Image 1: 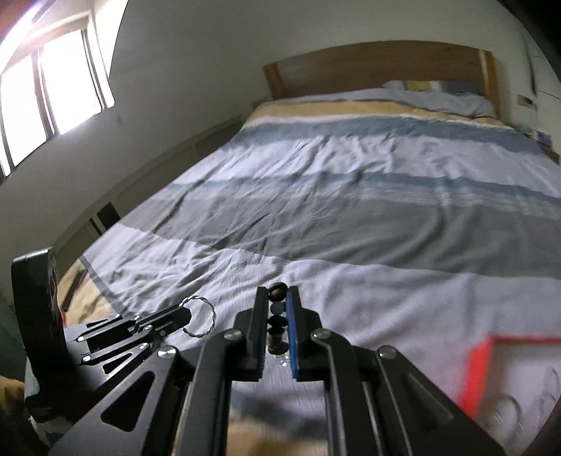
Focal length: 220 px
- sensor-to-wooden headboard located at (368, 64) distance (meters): 1.024
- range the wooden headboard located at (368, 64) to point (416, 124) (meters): 0.819
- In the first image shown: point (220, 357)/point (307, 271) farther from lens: point (307, 271)
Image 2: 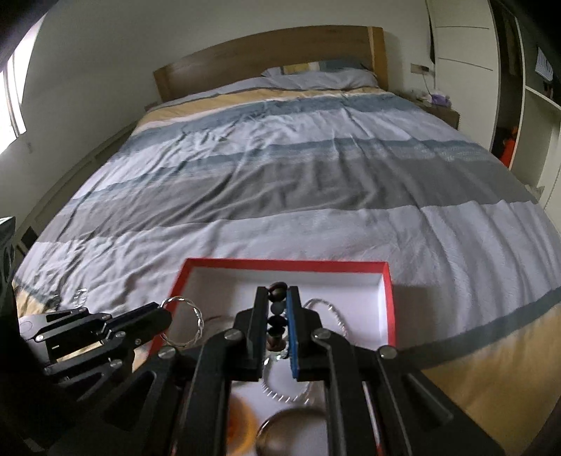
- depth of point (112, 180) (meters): 0.609
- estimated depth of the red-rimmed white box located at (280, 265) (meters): 0.200
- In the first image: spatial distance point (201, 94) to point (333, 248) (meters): 1.812
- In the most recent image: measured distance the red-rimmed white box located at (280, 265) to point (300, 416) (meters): 0.140
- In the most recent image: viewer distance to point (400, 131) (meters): 0.455
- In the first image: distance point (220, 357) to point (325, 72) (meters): 1.728
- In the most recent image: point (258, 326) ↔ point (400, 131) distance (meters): 0.590
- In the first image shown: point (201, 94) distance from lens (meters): 1.441
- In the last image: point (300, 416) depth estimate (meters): 0.129
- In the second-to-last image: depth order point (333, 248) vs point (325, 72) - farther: point (325, 72)
